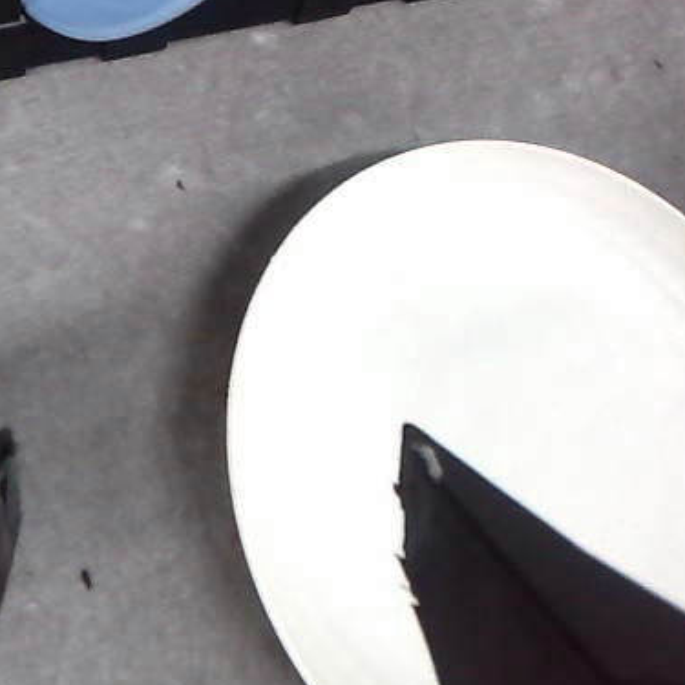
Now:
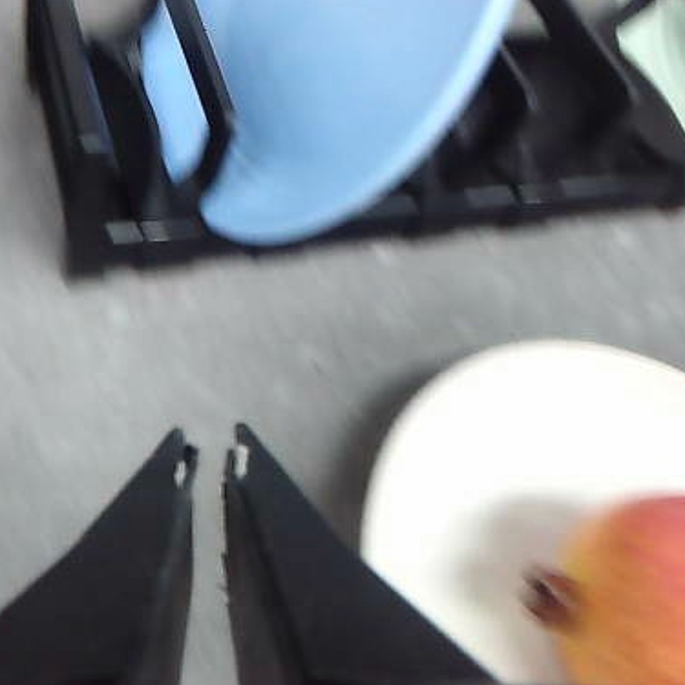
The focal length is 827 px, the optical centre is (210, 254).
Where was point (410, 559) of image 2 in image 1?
[284, 401]
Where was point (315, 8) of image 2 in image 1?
out of view
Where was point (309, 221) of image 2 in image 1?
[144, 14]
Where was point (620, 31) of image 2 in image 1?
out of view
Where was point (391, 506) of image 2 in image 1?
[263, 348]
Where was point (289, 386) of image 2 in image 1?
[148, 213]
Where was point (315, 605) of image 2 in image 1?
on the gripper
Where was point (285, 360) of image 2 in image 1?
[144, 182]
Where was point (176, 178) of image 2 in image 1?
out of view
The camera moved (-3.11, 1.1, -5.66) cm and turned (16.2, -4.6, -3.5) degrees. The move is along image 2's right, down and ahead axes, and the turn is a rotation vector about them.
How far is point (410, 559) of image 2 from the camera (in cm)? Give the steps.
Match in image 1: (284, 401)
Lens distortion: small
Without the rotation = (284, 401) rotated by (-16.2, 4.6, 3.5) degrees = (345, 673)
Shift in y = 673 - 559 = 114 px
Pixels from centre = 673 - 254 = 419 px
Depth = (focal length * move down - pixels from centre * move ahead) / shift = (827 * 1.1 - 419 * (-5.66)) / 114 = (909.7 - (-2371.54)) / 114 = 3281.24 / 114 = 28.8 cm
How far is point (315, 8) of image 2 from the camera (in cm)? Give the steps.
Match in image 1: out of view, so can't triangulate
Depth ~ 33.0 cm
